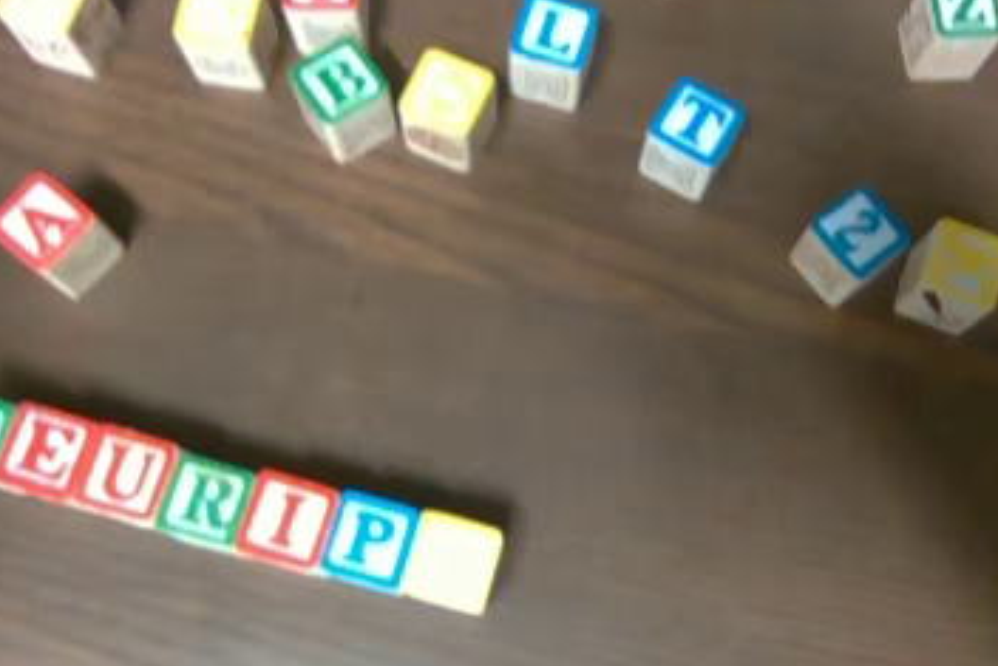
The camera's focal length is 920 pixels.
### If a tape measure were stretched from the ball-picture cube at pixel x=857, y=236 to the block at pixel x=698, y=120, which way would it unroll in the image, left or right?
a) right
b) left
b)

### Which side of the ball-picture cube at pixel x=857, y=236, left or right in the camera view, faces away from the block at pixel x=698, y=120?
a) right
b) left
a)

